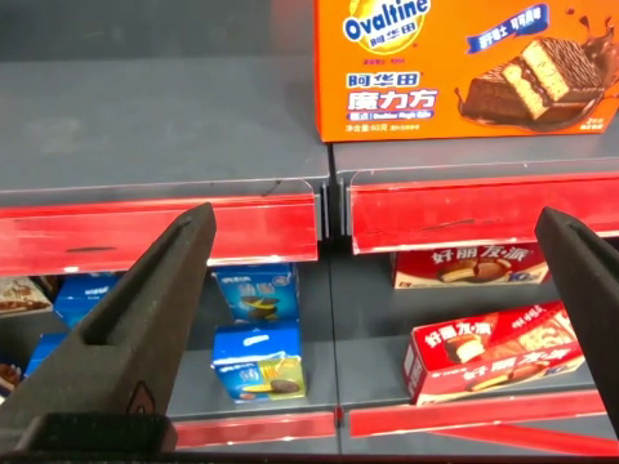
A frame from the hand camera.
(1) I need the actual distance from point (458, 258) to the orange box at (480, 65), not the on-screen one. Reply in plain English.
Solution: My estimate is 42.1 centimeters.
(2) depth from camera for point (276, 328)
Reply in plain English.
Solution: About 49.0 centimeters.
(3) Estimate the camera's range to point (399, 227). Reply in plain English.
Solution: Somewhere near 24.1 centimeters.
